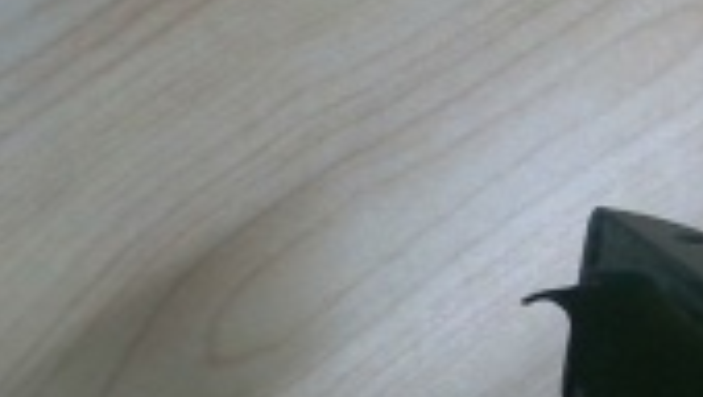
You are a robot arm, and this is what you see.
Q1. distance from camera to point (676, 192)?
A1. 16.5 cm

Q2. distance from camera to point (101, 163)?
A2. 13.8 cm

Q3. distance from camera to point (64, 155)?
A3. 13.7 cm

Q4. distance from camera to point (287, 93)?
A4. 14.7 cm

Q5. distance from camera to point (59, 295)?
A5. 13.5 cm

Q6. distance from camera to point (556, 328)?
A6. 15.8 cm

